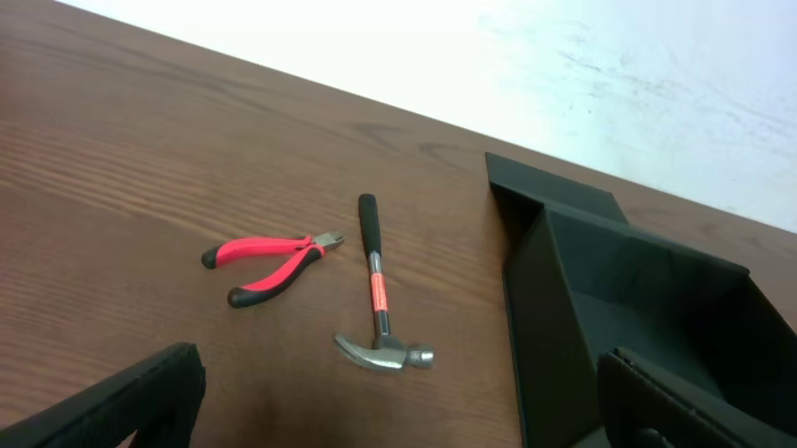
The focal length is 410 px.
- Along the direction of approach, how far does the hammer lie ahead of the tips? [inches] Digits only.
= 5.2
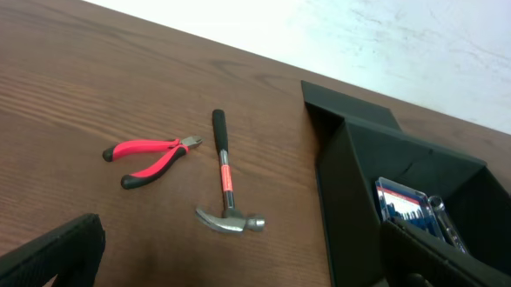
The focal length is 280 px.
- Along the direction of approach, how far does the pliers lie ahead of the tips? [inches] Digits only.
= 8.1
